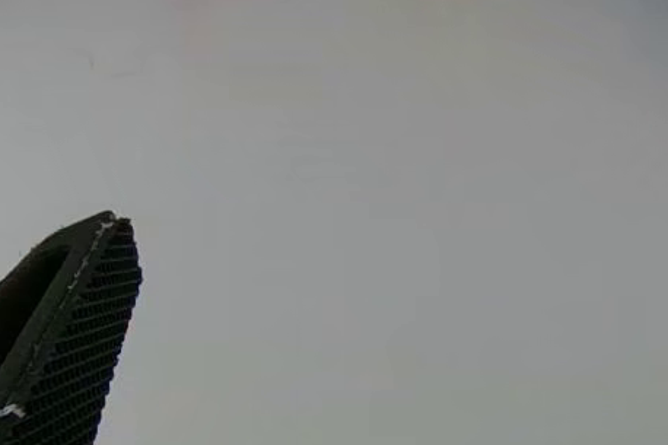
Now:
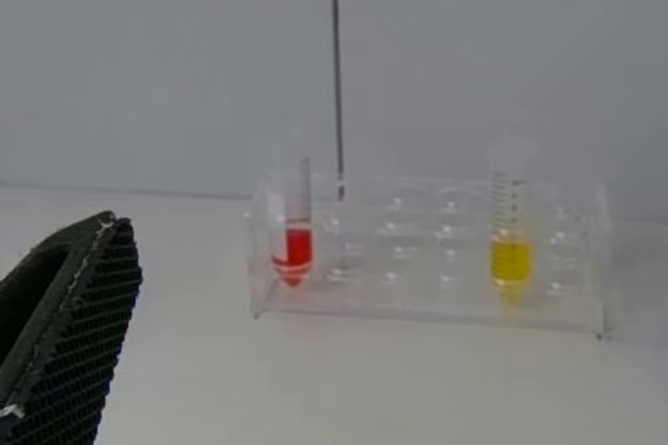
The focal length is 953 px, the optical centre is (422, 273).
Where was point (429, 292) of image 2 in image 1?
out of view
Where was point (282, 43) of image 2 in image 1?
out of view
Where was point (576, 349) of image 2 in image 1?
out of view
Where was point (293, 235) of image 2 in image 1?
out of view
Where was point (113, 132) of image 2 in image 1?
out of view
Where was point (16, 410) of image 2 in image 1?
on the gripper
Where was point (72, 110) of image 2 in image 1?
out of view
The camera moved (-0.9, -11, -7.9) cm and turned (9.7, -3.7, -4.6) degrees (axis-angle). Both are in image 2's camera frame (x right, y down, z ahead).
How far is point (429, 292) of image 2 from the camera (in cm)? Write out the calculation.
In image 1: out of view, so can't triangulate
Depth ≈ 65.9 cm
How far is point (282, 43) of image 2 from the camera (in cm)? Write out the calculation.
In image 1: out of view, so can't triangulate
Depth ≈ 72.9 cm
